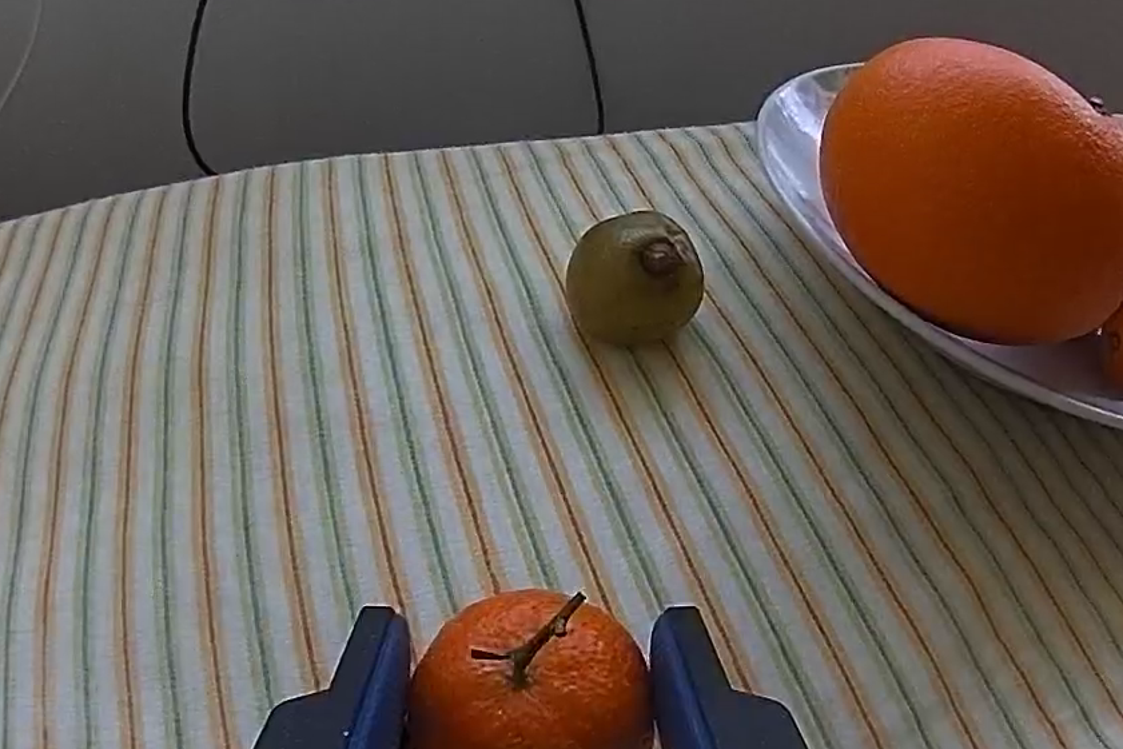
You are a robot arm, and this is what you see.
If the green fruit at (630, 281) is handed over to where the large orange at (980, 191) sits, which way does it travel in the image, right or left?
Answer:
Right
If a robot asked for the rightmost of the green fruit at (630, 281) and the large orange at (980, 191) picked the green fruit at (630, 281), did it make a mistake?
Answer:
Yes
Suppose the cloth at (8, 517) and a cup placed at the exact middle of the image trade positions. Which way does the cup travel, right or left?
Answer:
Left
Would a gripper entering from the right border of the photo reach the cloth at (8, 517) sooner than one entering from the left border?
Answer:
No
